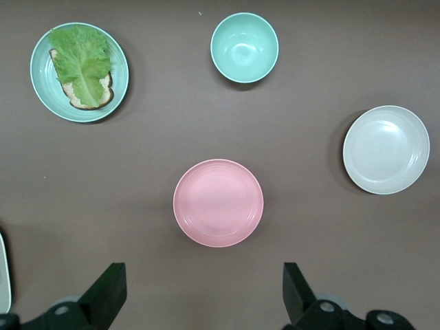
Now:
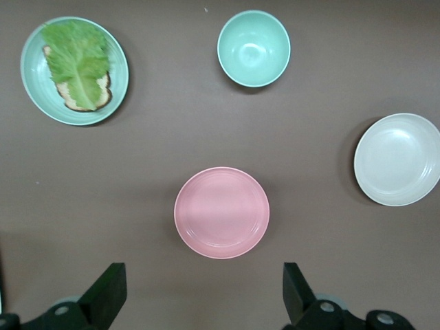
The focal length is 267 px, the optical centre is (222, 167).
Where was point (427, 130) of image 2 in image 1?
[412, 121]
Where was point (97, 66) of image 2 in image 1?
[99, 67]
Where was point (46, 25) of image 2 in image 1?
[52, 30]
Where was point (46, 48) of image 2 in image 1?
[52, 51]
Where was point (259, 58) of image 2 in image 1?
[250, 56]
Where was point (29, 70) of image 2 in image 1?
[37, 72]
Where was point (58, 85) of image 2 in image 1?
[63, 85]
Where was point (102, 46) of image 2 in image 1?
[104, 48]
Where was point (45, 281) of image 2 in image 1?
[52, 271]
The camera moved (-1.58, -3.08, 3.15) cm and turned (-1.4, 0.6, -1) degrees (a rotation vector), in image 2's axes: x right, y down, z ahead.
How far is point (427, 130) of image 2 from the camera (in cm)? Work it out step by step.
Match in image 1: (412, 121)
Lens distortion: small
Corrected for the turn = (412, 121) rotated by (1.4, -0.6, 1) degrees = (409, 118)
Shift in x = 409 − 427 = -18 px
Pixels from centre = 409 − 222 = 187 px
Depth = (focal length × move right − pixels from centre × move ahead) / shift = (267 × (-1.58) − 187 × 3.15) / (-18) = (-421.86 − 589.05) / (-18) = -1010.91 / (-18) = 56.2 cm
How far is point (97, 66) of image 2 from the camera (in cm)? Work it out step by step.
Match in image 1: (99, 67)
Lens distortion: small
Corrected for the turn = (99, 67) rotated by (1.4, -0.6, 1) degrees = (96, 57)
Shift in y = 57 − 66 = -9 px, too small to triangulate
Estimated depth ≈ 50.3 cm
